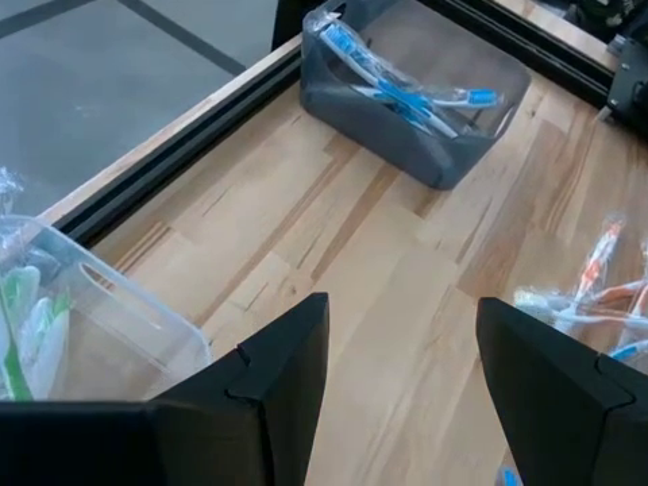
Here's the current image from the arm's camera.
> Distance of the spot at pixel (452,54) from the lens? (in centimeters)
45.4 cm
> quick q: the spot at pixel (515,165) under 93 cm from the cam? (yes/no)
yes
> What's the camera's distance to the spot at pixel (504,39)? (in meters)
0.563 m
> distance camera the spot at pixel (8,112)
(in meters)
1.415 m
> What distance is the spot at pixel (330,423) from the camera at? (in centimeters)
28.3 cm
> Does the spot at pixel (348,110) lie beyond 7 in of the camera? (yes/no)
yes
